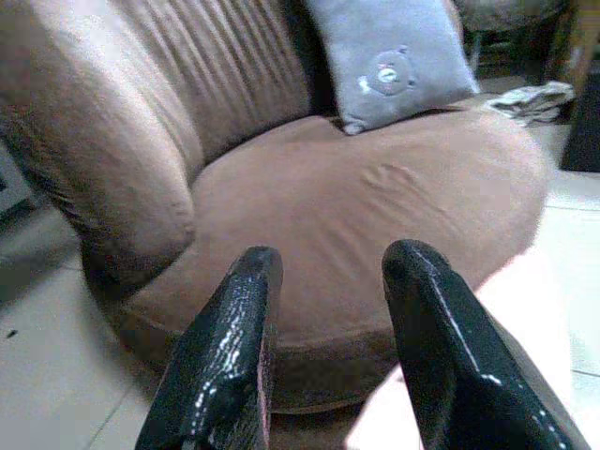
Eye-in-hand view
What's the camera depth reading for the pink pillow at [525, 319] in millimetres?
377 millimeters
What distance separates the surface at [149, 258] from the camera in millimetres?
437 millimeters
whats closer to the camera the surface at [463, 289] or the surface at [262, 160]
The surface at [463, 289]
The surface at [135, 376] — depth in millimetres?
770 millimeters
Camera-to-surface at [481, 183] range in millimetres?
512 millimeters
